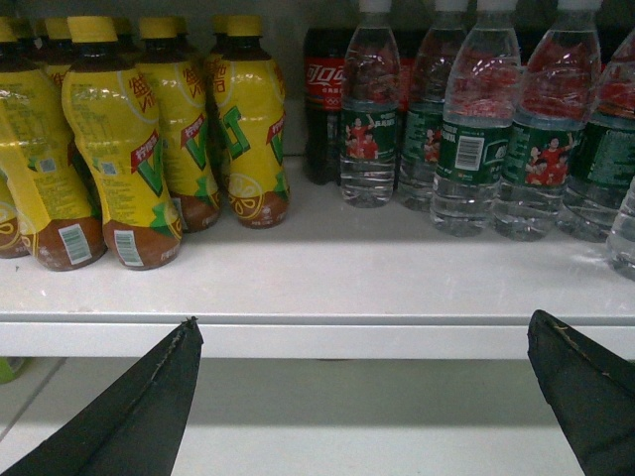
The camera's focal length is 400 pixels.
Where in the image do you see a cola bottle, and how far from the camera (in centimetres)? [322, 99], 47 centimetres
